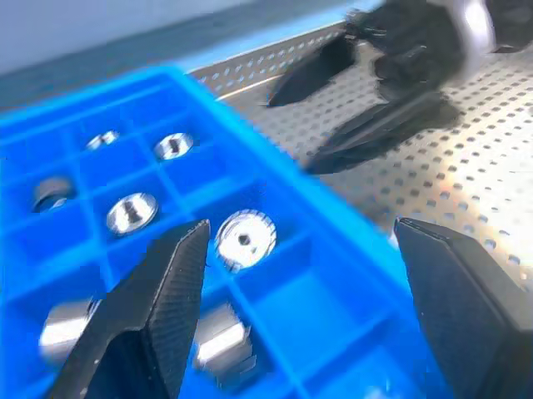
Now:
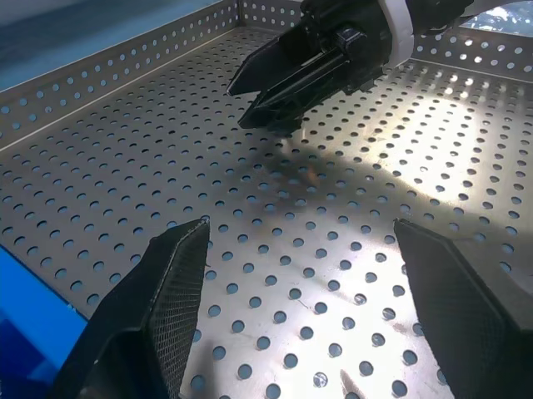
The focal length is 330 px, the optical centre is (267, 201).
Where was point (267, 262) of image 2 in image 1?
[415, 205]
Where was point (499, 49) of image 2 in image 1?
out of view
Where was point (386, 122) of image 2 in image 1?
out of view
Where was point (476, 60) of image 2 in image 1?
out of view
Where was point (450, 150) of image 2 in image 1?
out of view
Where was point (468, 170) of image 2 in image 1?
out of view
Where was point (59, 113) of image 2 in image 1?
[267, 76]
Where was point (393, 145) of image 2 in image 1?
out of view
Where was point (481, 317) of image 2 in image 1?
on the gripper
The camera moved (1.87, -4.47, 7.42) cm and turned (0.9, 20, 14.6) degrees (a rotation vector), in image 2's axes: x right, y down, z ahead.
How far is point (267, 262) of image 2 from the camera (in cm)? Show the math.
In image 1: (415, 205)
Lens distortion: small
Without the rotation = (415, 205) rotated by (-0.9, -20, -14.6) degrees = (289, 189)
Parallax in y = 189 − 262 = -73 px
Pixels from centre = 189 − 201 = -12 px
Depth = (focal length × move down − pixels from centre × move ahead) / parallax = (330 × (-4.47) − (-12) × 7.42) / (-73) = (-1475.1 − (-89.04)) / (-73) = -1386.06 / (-73) = 19.0 cm
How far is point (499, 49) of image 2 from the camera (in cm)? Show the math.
In image 1: out of view, so can't triangulate
Depth by eye ≈ 32.7 cm
